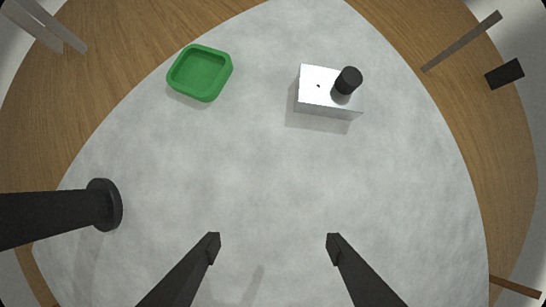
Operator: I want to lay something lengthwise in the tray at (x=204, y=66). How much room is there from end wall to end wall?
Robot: 3in
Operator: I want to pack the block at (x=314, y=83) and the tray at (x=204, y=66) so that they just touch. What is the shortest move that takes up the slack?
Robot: 4in
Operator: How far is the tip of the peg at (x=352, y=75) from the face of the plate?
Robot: 1in
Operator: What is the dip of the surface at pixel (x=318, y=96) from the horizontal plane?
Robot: 0 degrees
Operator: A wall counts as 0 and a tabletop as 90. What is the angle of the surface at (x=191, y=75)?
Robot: 90 degrees
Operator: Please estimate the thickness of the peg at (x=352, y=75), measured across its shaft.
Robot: 1in
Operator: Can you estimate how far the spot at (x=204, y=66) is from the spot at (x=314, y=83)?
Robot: 6in
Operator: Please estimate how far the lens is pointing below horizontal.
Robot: 83 degrees
